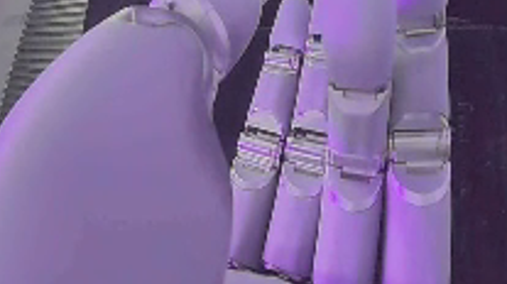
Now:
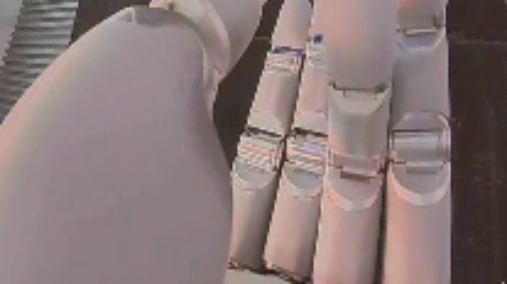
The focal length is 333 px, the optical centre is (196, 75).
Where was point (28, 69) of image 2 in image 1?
[38, 66]
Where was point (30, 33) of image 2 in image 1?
[41, 29]
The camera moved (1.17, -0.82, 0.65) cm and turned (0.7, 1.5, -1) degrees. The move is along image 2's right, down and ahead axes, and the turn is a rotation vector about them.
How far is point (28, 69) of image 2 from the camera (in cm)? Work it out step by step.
In image 1: (38, 66)
Lens distortion: too large to triangulate
Estimated depth ≈ 119.0 cm
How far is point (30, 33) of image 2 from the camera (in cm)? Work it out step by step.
In image 1: (41, 29)
Lens distortion: too large to triangulate
Estimated depth ≈ 125.6 cm
